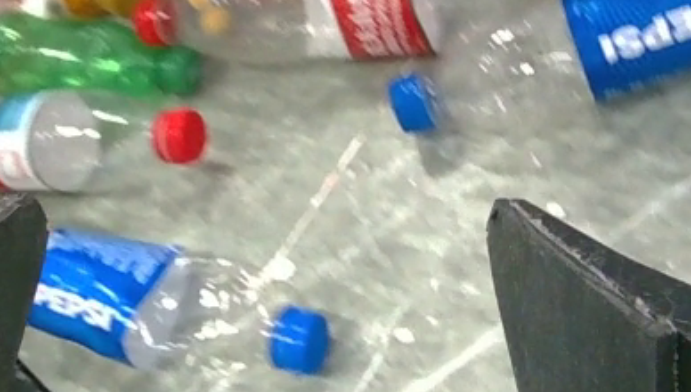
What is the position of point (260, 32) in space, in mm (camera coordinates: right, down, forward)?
(-50, -95, 441)

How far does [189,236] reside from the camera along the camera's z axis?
453 mm

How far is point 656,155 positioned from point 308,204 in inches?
7.04

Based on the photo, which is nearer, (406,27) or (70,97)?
(406,27)

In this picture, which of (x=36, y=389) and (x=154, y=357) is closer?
(x=154, y=357)

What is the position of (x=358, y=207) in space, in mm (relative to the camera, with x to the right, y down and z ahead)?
(6, 5, 421)

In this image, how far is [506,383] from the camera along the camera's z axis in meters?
0.356

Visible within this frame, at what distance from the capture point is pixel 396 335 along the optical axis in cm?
38.3

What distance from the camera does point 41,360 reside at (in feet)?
1.482

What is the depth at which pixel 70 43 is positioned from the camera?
0.491 m

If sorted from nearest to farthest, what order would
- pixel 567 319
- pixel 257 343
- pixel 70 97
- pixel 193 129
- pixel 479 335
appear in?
pixel 567 319
pixel 479 335
pixel 257 343
pixel 193 129
pixel 70 97

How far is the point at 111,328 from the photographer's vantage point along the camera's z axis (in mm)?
390

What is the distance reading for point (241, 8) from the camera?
43.9 centimetres

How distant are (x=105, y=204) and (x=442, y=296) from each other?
229 millimetres

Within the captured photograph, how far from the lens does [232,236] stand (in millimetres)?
442

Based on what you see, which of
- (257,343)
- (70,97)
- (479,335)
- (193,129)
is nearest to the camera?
(479,335)

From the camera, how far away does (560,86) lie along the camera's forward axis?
38.5 cm

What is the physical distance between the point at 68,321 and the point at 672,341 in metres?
0.369

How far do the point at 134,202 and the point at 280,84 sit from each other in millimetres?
117

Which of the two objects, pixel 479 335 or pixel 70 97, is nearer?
pixel 479 335

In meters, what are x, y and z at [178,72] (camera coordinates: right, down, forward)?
(-0.107, -0.079, 0.482)

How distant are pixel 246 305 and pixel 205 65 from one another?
0.579 feet

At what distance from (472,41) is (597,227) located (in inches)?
4.31
